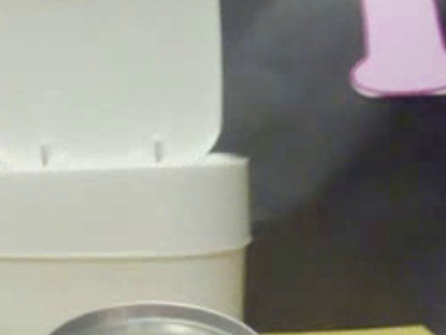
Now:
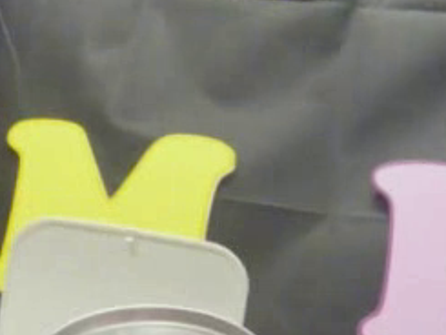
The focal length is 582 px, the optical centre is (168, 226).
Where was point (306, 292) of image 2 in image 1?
[289, 50]
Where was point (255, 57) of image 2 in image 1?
out of view
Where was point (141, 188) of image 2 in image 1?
out of view
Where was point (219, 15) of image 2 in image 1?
out of view
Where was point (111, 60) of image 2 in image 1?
out of view
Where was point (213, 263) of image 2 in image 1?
out of view
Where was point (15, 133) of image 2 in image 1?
out of view
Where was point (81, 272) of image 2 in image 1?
out of view
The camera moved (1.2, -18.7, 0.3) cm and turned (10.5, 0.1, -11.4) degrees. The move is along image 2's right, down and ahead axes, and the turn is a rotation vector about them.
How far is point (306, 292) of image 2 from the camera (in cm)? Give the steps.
Same point in image 1: (289, 50)
Lens distortion: too large to triangulate
Depth ≈ 78.5 cm
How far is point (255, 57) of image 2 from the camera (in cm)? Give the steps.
Same point in image 1: out of view, so can't triangulate
Depth ≈ 86.1 cm
